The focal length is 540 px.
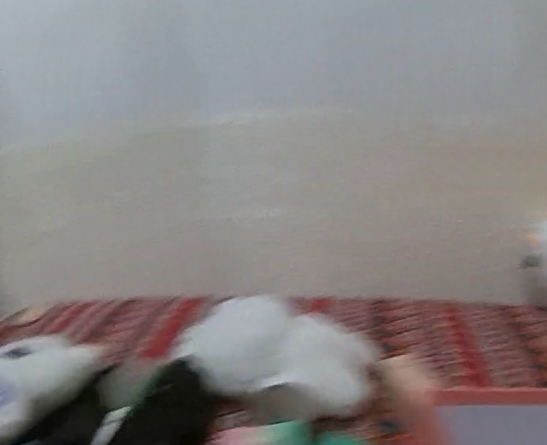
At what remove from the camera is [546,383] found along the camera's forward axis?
493 millimetres

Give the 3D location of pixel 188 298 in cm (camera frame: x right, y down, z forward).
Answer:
(-15.1, 13.3, 80.4)

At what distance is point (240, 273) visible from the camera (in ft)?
2.693

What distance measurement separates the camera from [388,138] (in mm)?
733

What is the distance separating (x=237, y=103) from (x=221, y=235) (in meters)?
0.234

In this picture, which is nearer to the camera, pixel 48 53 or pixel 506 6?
pixel 506 6

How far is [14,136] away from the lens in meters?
0.835

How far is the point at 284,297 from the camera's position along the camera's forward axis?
81.7cm

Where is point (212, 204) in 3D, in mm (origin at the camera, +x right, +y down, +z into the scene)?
(-106, -34, 803)

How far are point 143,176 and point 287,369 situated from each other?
0.505 meters

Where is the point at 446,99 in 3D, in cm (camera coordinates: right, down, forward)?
(27.9, -21.5, 70.5)

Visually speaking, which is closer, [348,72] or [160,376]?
[160,376]

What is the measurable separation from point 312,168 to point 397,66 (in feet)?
0.741

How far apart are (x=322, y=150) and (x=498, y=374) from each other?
43.9 cm

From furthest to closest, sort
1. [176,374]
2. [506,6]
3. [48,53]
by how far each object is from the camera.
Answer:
[48,53]
[506,6]
[176,374]

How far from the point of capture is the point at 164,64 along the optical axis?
764 millimetres

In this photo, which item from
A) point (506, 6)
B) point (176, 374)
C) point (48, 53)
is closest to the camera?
point (176, 374)

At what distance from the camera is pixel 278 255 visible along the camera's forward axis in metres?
0.803

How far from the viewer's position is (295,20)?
71.7cm

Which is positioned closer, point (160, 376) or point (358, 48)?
point (160, 376)

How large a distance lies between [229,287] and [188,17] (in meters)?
0.495

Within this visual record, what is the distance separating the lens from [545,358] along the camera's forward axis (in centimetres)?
55.2

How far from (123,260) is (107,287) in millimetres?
70
